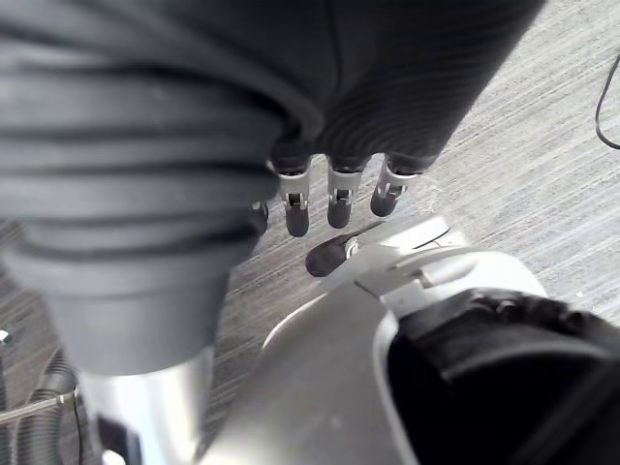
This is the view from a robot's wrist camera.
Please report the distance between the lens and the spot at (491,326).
73 millimetres
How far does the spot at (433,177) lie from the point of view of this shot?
513 millimetres
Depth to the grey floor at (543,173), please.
490 millimetres
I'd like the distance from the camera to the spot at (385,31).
48 millimetres
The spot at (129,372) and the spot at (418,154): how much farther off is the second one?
64 millimetres
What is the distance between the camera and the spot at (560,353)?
62 millimetres
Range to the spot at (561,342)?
65 millimetres
